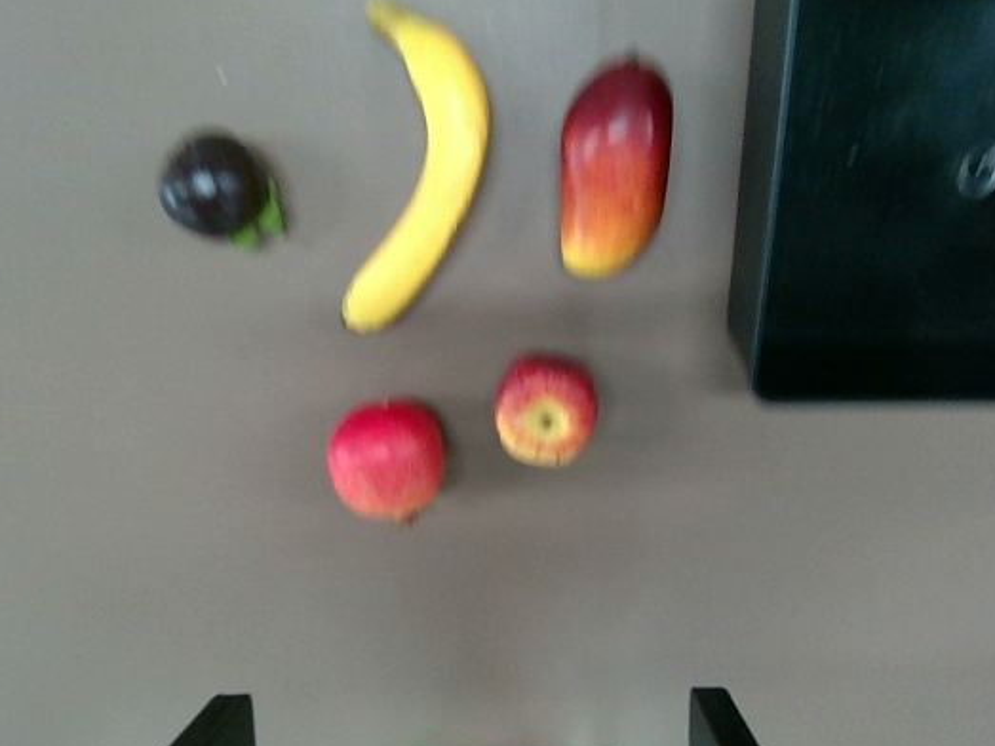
Prompt: Suppose a straight sweep across the picture passes the banana and then the fruit @ column 617, row 134. Does it end on the right or left side?
Response: right

Prompt: Which way does the fruit @ column 617, row 134 slide in the picture if it's pulled away from the banana, right or left?
Response: right

